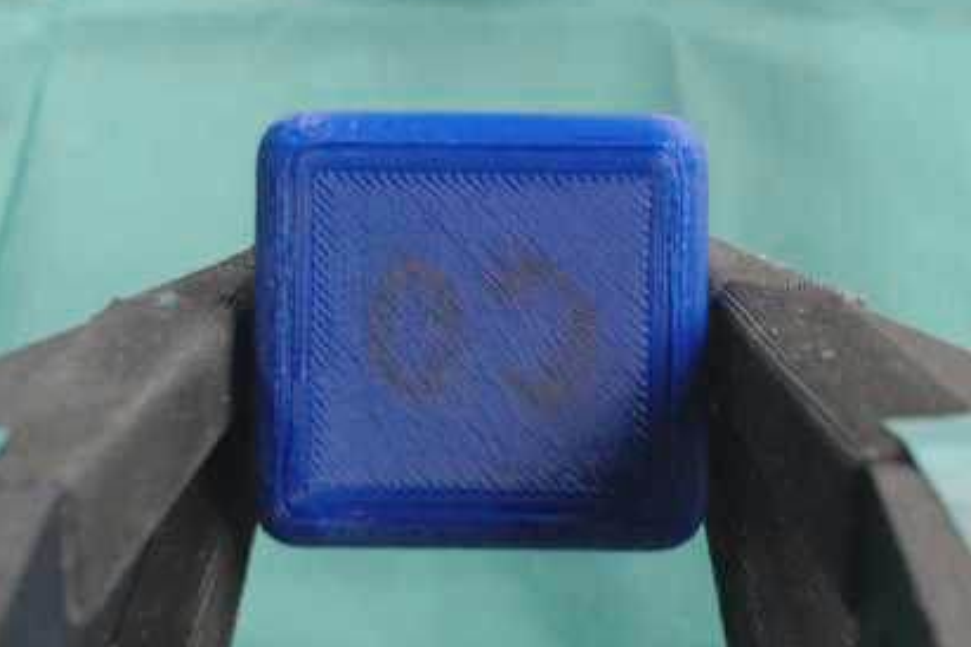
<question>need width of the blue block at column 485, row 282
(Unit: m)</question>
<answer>0.042m</answer>
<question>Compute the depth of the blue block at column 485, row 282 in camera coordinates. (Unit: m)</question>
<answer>0.141m</answer>
